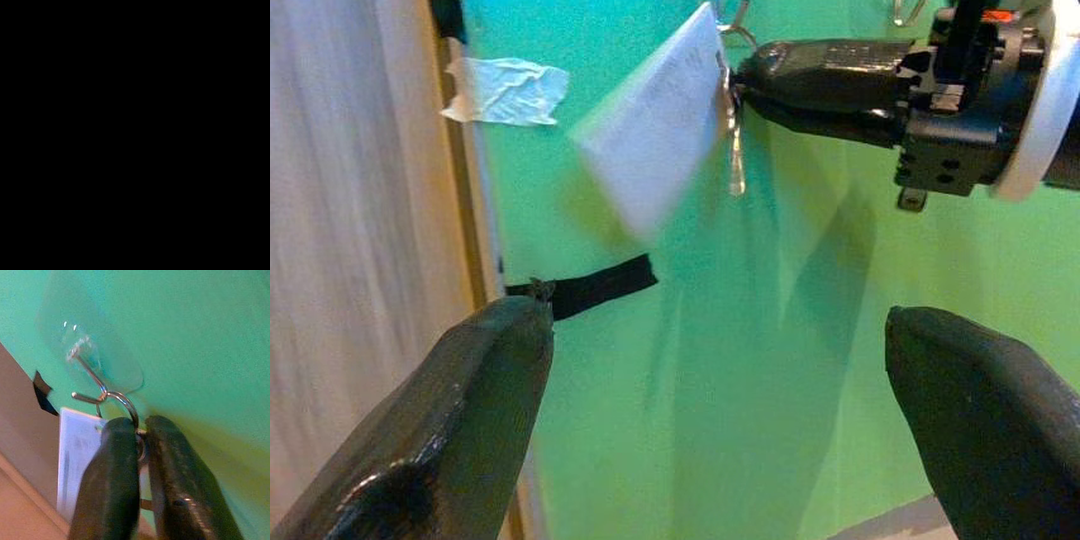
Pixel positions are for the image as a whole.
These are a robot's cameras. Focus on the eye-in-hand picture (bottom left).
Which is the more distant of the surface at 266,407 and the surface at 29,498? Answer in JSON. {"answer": "surface at 29,498"}
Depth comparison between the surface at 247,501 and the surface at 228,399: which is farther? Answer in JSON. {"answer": "surface at 247,501"}
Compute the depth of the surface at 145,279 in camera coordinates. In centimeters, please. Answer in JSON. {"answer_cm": 7}
